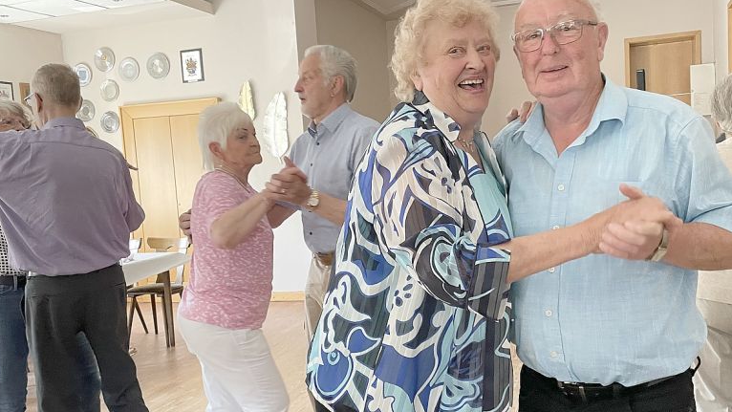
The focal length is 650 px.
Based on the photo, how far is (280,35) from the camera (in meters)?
7.04

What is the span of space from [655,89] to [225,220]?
872cm

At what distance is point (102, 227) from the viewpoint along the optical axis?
8.72 ft

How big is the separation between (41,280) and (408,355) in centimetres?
185

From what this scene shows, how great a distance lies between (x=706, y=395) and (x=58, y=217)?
256cm

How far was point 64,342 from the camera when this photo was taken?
2.55 meters

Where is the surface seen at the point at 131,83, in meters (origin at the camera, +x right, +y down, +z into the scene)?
(-2.84, -1.48, 7.93)

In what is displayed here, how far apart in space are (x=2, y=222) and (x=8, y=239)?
75 mm

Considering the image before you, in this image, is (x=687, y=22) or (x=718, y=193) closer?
(x=718, y=193)

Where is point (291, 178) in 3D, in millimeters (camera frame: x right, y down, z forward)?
(-236, -88, 2071)

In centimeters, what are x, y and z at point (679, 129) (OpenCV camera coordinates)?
(63, -15, 129)

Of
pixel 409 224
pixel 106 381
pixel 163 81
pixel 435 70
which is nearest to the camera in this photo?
pixel 409 224

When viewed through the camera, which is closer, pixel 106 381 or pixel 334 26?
pixel 106 381

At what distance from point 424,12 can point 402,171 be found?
1.37 feet

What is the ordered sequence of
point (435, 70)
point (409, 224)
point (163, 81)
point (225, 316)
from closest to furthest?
1. point (409, 224)
2. point (435, 70)
3. point (225, 316)
4. point (163, 81)

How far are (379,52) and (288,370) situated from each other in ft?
21.8

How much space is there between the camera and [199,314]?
7.31 feet

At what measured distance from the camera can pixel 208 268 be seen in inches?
88.4

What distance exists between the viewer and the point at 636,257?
110 centimetres

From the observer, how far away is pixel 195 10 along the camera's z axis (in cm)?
720

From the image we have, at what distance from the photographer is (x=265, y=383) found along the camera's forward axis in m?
2.27

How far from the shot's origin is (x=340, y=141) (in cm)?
282
